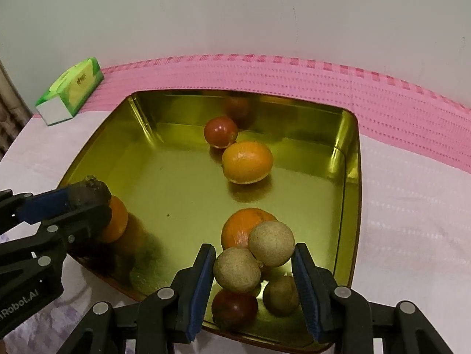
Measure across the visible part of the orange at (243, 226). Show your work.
Real span ≈ 3.4 cm
Endpoints: (222, 247), (262, 209)
Span in pixels = √((262 − 222)² + (247 − 209)²) = 55 px
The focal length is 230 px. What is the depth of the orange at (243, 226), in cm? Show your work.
Depth = focal length × real span ÷ span in pixels = 230 × 3.4 ÷ 55 = 14.2 cm
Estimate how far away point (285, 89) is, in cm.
26.5
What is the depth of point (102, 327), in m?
0.053
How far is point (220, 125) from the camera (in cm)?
19.5
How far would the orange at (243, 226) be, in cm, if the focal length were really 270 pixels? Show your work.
Depth = focal length × real span ÷ span in pixels = 270 × 3.4 ÷ 55 = 16.7 cm
